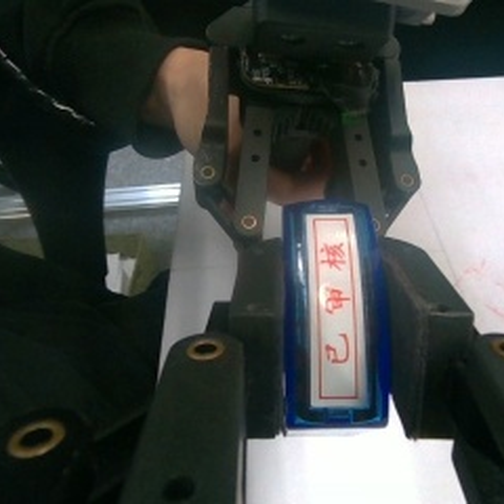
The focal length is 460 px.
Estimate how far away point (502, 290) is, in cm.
31.1
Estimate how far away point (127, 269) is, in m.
1.14
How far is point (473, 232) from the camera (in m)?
0.35
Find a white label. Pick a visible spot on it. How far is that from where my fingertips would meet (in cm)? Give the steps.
Where the fingertips would meet: pixel (325, 277), depth ≈ 11.2 cm
White label: pixel (337, 360), depth ≈ 8.8 cm
Forward = object depth − fingertip depth = 8.8 − 11.2 = -2.4 cm
Right of the fingertips ≈ 0.0 cm
Down from the fingertips ≈ 1.4 cm
Straight-line distance = √(forward² + right² + down²) = √((-2.4)² + 0.0² + 1.4²) = 2.8 cm
